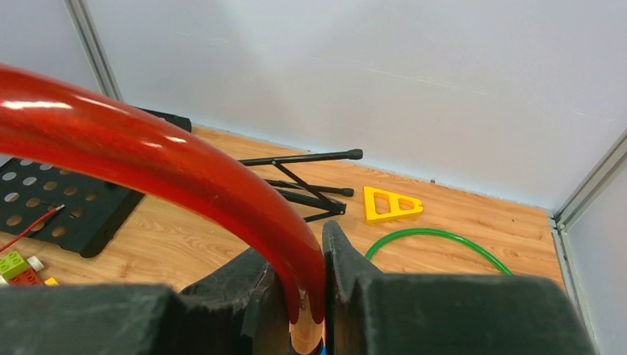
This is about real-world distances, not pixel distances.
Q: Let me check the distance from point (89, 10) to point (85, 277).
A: My estimate is 62.0 centimetres.
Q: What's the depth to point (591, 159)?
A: 68.6 centimetres from the camera.
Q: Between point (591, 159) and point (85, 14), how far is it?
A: It's about 116.2 centimetres.
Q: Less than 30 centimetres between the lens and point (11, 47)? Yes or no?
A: No.
